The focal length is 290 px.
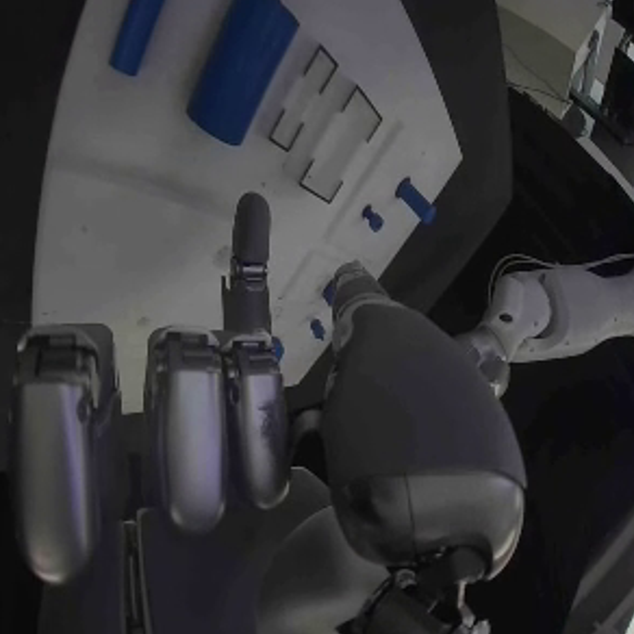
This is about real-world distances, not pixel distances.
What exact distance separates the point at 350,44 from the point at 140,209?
158 millimetres

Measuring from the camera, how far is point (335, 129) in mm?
181

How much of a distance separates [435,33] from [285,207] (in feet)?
0.588

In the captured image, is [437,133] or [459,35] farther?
[437,133]

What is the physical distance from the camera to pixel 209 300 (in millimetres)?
218

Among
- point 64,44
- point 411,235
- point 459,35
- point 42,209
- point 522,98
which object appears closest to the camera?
point 64,44

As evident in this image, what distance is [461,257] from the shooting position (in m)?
0.624

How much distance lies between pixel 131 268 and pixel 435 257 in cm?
48.8

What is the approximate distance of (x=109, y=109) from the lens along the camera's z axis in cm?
10.3

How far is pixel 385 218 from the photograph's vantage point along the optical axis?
12.34 inches

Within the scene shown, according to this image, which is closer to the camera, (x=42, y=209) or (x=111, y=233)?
(x=42, y=209)

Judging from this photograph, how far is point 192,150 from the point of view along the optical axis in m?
0.147

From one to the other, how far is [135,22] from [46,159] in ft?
0.235

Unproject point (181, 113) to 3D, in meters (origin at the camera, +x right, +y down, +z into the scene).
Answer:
(-0.070, -0.086, 0.128)

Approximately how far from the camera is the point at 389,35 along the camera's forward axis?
171 mm

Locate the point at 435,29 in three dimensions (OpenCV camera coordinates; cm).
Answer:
(10.5, -19.1, 19.0)

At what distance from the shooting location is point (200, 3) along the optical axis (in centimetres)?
9.9

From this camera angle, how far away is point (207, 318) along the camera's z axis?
227 millimetres

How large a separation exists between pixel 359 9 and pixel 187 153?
0.132m

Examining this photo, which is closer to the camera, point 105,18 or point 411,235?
point 105,18

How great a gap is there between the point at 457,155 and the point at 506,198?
37.9 cm

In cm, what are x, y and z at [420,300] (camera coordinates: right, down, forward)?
(22.4, -2.7, 61.4)

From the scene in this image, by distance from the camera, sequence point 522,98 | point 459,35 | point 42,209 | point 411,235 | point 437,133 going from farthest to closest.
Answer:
point 522,98 → point 411,235 → point 437,133 → point 459,35 → point 42,209
